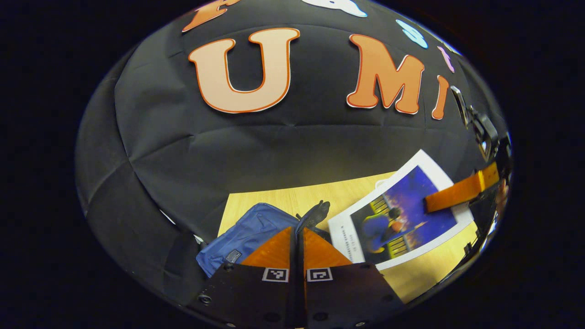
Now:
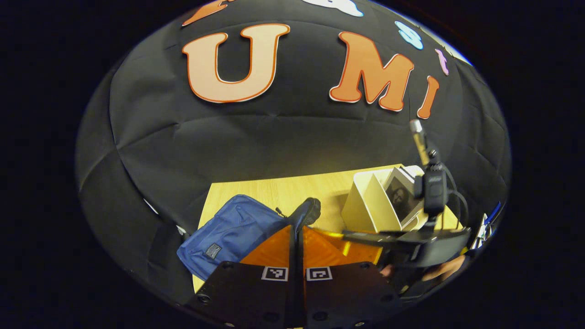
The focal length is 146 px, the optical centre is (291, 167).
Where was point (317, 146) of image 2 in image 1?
[336, 154]
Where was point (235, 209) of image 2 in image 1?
[256, 216]
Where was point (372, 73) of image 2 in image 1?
[387, 76]
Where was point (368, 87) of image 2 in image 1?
[384, 92]
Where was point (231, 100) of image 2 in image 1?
[247, 110]
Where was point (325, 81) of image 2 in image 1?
[341, 87]
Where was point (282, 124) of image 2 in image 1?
[300, 133]
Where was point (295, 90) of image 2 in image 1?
[311, 98]
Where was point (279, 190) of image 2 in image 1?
[298, 198]
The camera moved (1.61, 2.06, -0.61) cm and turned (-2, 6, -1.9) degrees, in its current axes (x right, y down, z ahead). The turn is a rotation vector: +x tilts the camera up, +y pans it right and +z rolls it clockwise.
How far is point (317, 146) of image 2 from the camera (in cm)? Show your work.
Same point in image 1: (336, 154)
Lens distortion: small
With the camera's turn undone = (336, 154) rotated by (2, -6, 1.9) degrees = (320, 150)
Disparity in y = 150 − 146 = 4 px, too small to triangulate
Depth ≈ 55.6 cm
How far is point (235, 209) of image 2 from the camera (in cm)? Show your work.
Same point in image 1: (256, 216)
Lens distortion: too large to triangulate
Depth ≈ 38.2 cm
